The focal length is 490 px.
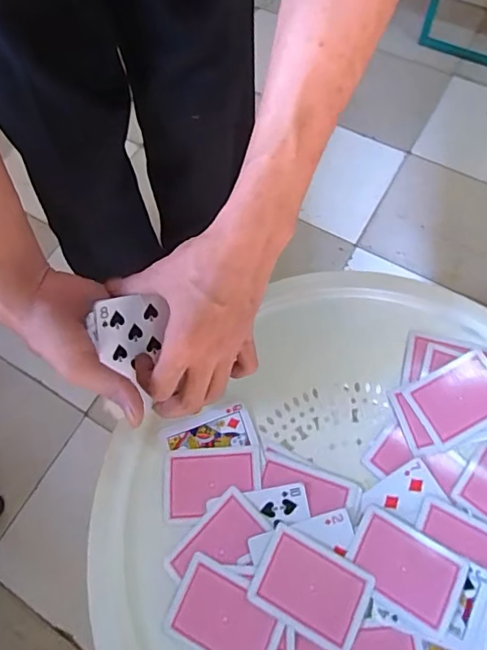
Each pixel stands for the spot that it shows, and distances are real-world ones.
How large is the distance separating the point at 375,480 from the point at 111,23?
493 millimetres

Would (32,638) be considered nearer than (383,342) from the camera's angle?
No

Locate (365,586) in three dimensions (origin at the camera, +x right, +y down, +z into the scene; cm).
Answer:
(9.6, 20.5, 41.7)

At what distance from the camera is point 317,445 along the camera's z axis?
18.18 inches

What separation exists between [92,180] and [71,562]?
655mm

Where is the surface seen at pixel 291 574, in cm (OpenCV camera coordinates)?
(3.9, 19.7, 42.0)

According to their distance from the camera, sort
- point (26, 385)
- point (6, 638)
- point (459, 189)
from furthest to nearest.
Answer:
point (459, 189) → point (26, 385) → point (6, 638)

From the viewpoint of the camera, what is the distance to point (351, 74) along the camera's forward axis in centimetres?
30.7

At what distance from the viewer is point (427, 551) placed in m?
0.42

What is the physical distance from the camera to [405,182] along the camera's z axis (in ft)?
3.74

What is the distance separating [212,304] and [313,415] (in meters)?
0.18

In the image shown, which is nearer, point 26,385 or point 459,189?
point 26,385

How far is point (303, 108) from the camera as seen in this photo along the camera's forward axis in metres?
0.31

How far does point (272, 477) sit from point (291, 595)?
3.46 inches

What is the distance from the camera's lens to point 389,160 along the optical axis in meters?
1.15

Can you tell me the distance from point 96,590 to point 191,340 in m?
0.23

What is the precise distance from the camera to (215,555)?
431 mm

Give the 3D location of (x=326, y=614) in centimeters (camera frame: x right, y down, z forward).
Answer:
(6.5, 22.3, 41.2)

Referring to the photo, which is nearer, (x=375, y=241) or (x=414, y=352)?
(x=414, y=352)

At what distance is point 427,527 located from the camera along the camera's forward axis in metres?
0.43

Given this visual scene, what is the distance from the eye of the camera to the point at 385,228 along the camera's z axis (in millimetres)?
1099

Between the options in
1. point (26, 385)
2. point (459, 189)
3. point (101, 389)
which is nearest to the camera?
point (101, 389)
